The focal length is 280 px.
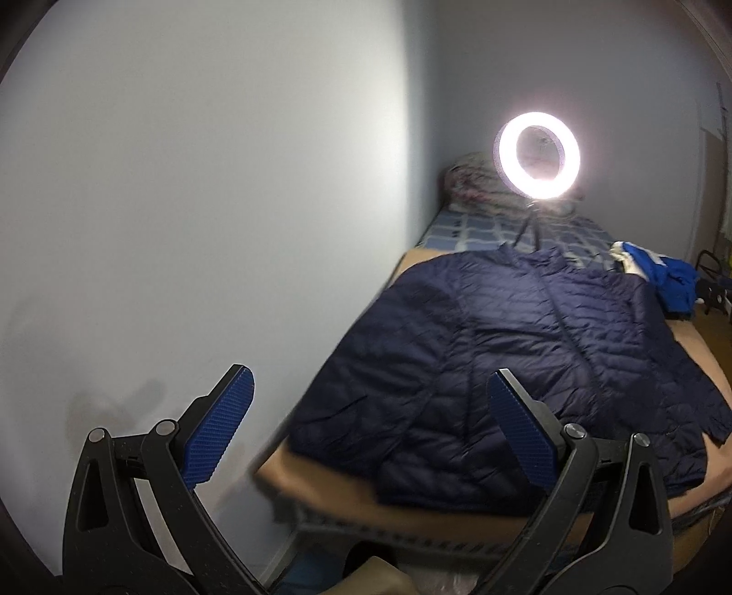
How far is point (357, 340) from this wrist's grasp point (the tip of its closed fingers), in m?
0.36

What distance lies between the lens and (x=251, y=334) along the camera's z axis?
0.950ft

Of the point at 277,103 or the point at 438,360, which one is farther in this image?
the point at 438,360

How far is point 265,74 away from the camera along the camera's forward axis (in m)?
0.21

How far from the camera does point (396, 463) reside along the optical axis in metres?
0.27

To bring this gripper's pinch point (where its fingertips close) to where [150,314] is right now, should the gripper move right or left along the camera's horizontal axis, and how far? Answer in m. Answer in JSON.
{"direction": "left", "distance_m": 0.168}

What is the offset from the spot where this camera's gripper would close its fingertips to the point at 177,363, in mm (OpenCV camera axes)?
(-164, 28, 67)

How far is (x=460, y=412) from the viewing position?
1.087ft

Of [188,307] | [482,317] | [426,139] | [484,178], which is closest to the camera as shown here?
[188,307]

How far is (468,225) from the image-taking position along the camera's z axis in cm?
116.8

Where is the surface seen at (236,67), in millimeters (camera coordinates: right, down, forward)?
(-122, -207, 178)

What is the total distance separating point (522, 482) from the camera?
22.0cm

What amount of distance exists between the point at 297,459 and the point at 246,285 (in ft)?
0.71

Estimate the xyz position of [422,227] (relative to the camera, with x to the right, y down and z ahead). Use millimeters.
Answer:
(215, -248, 1070)

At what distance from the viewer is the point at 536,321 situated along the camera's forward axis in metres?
0.49

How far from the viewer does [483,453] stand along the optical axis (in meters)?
0.27

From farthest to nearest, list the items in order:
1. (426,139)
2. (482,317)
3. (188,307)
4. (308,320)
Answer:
1. (426,139)
2. (482,317)
3. (308,320)
4. (188,307)

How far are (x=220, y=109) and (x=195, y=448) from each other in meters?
0.25

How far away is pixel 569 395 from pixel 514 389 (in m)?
0.32

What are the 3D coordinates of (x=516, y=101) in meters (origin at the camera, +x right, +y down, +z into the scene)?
(0.894, -1.133, 1.219)

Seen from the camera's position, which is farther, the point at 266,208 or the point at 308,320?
the point at 308,320

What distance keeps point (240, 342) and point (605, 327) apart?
2.156 feet

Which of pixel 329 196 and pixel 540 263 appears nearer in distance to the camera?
pixel 329 196

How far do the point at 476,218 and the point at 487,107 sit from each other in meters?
0.76

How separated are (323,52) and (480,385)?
20.79 inches

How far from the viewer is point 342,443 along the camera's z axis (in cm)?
29.9

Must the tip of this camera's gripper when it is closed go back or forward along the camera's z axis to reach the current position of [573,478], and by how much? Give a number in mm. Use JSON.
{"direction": "back", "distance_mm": 87}
